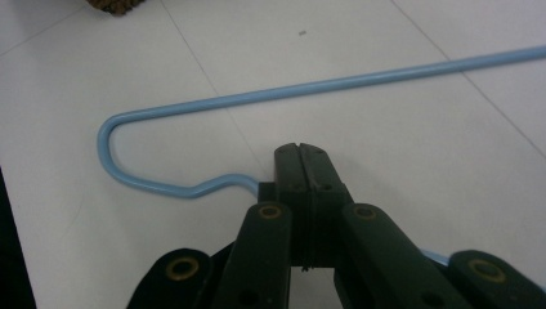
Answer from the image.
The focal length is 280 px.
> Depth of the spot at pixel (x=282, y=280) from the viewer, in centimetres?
4.8 cm
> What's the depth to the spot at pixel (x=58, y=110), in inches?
5.4 in
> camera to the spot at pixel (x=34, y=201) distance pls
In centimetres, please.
12.6 cm
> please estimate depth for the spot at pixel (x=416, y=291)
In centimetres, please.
4.4 cm
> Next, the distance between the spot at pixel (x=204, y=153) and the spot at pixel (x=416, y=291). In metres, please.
0.096 m
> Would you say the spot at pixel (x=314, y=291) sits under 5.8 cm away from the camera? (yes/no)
No
